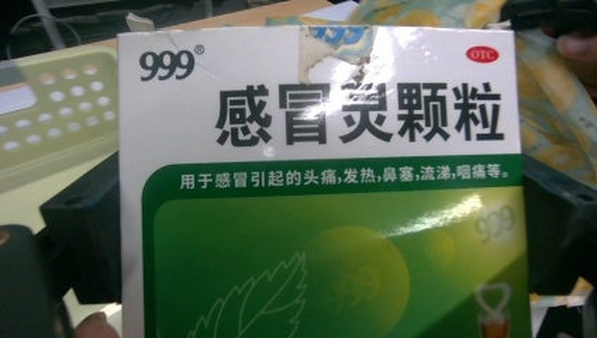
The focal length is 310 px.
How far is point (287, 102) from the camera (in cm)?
6.1
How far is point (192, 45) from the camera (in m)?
0.06
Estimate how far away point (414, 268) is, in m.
0.06
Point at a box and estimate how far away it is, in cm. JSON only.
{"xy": [321, 193], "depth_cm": 6.1}
